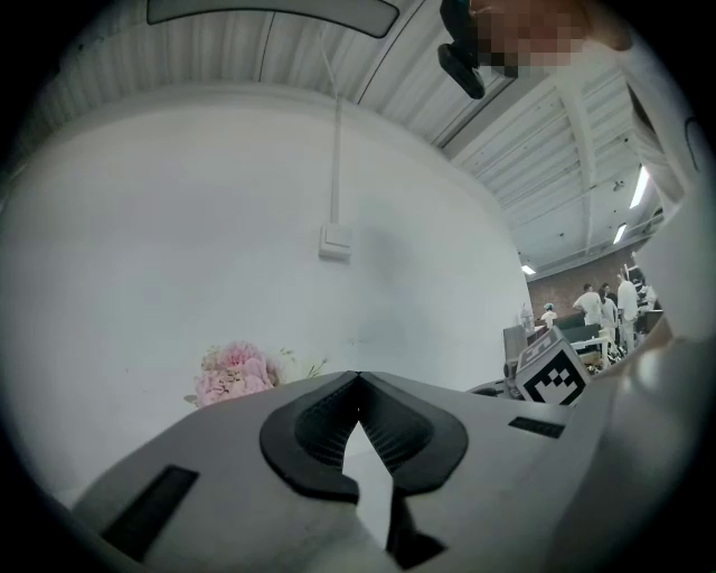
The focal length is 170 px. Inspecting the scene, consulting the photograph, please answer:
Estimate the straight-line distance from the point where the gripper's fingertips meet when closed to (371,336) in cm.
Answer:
35.6

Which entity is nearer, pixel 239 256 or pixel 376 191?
pixel 239 256

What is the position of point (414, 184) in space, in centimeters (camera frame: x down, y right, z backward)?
(-54.0, 28.9, -78.4)

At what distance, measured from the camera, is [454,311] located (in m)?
0.643

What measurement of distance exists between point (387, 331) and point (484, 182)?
2.277 m

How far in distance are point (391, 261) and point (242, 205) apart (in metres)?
0.487

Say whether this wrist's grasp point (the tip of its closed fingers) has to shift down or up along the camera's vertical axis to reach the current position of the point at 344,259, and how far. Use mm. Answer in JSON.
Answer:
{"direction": "up", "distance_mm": 133}

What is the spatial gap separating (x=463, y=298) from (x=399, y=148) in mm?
962

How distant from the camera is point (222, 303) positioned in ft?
1.048

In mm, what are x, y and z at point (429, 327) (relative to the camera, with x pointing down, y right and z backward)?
(142, 243, -556)

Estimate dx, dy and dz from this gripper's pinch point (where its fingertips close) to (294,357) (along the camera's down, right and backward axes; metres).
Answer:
(0.110, -0.157, -0.248)

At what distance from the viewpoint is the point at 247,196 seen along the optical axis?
15.93 inches

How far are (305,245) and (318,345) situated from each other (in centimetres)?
26.4

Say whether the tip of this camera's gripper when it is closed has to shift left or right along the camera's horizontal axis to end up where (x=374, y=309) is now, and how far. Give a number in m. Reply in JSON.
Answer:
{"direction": "right", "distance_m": 0.035}

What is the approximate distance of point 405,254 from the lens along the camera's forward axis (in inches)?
23.52

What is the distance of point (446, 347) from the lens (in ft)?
1.875

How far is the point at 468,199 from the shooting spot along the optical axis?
43.60 inches

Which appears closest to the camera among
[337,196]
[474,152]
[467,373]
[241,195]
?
[241,195]

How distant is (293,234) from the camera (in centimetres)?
43.6

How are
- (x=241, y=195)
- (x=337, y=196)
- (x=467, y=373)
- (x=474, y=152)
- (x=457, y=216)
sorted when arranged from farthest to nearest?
(x=474, y=152), (x=457, y=216), (x=467, y=373), (x=337, y=196), (x=241, y=195)

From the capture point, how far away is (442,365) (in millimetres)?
540

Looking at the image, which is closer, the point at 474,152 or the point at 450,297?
the point at 450,297

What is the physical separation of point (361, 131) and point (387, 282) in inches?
35.30

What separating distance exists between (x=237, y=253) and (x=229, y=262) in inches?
1.16

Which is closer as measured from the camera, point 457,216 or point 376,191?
point 376,191

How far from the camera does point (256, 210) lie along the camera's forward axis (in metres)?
0.407

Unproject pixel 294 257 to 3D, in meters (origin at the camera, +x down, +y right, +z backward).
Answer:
(-0.075, -0.169, -0.421)
